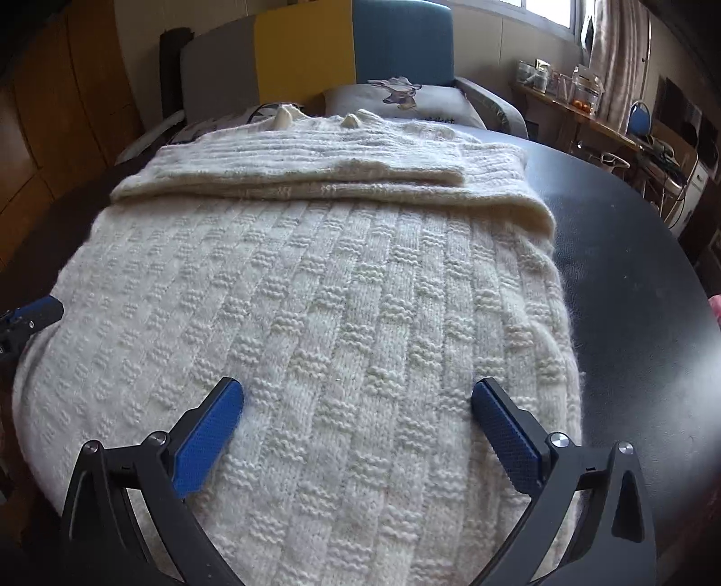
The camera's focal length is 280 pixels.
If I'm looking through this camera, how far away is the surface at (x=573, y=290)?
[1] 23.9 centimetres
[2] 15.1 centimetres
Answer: [2] 15.1 centimetres
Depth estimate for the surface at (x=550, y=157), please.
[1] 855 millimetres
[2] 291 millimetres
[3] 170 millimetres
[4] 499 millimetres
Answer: [2] 291 millimetres
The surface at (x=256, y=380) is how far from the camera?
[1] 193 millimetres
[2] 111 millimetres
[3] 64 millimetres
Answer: [2] 111 millimetres
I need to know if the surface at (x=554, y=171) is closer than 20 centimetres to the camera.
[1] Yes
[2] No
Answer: [2] No
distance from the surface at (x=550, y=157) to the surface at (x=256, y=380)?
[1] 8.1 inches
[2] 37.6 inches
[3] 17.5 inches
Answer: [3] 17.5 inches
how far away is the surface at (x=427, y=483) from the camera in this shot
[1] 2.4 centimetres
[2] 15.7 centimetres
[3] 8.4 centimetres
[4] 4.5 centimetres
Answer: [3] 8.4 centimetres
